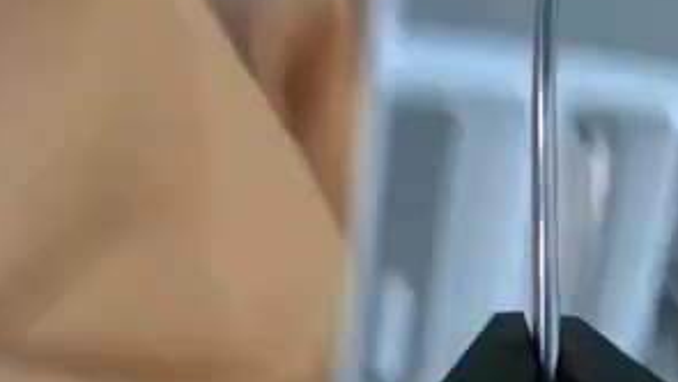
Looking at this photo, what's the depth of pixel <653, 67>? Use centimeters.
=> 29.7 centimeters
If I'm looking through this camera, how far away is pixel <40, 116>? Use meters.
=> 0.212 meters
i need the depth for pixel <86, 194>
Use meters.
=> 0.216 meters
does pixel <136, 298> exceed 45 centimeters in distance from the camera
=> no
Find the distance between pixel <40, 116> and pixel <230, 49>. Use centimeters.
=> 5.2 centimeters
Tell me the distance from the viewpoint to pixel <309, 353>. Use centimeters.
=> 21.1 centimeters
